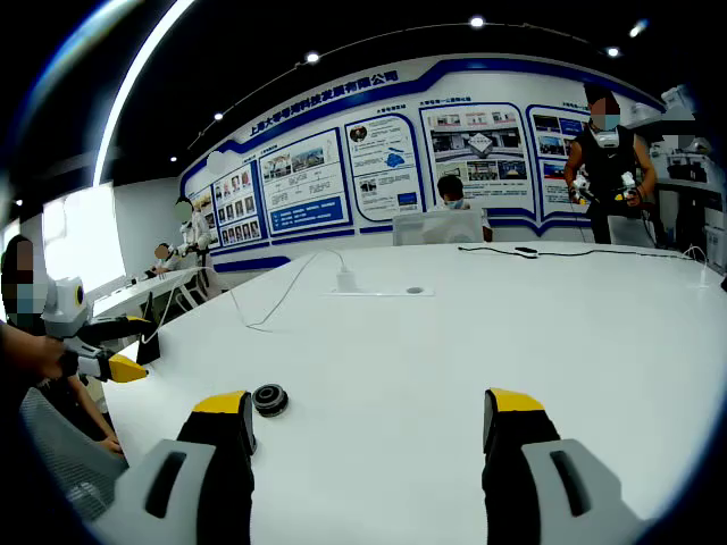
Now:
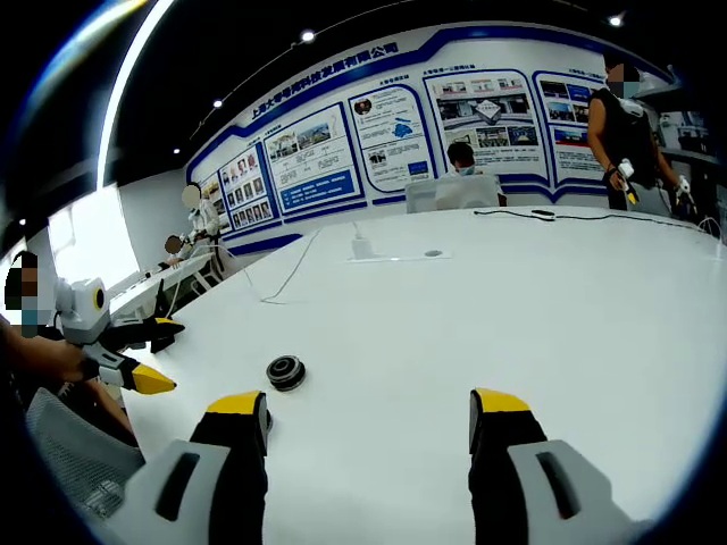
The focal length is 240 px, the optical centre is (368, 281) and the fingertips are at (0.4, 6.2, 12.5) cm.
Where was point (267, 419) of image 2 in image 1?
[252, 434]
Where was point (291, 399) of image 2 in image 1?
[275, 425]
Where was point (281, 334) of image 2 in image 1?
[265, 361]
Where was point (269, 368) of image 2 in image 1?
[255, 395]
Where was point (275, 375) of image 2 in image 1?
[260, 401]
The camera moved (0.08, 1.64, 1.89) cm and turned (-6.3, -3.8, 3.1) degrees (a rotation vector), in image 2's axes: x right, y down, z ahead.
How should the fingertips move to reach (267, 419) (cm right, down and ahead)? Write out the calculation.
Same point in image 1: (252, 434)
Lens distortion: too large to triangulate
Depth by eye ≈ 18.4 cm
Right of the camera ≈ -9.4 cm
Down from the camera ≈ 12.9 cm
From the fingertips = (right, down, depth) - fingertips = (-9.4, 12.9, 18.4) - (0.4, 6.2, 12.5) = (-9.8, 6.7, 5.9) cm
Would the fingertips close on that exact spot? no
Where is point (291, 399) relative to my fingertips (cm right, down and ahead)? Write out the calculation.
Same point in image 1: (275, 425)
Lens distortion: too large to triangulate
Depth by eye ≈ 21.8 cm
Right of the camera ≈ -7.9 cm
Down from the camera ≈ 12.2 cm
From the fingertips = (right, down, depth) - fingertips = (-7.9, 12.2, 21.8) - (0.4, 6.2, 12.5) = (-8.3, 6.0, 9.3) cm
Would the fingertips close on that exact spot? no
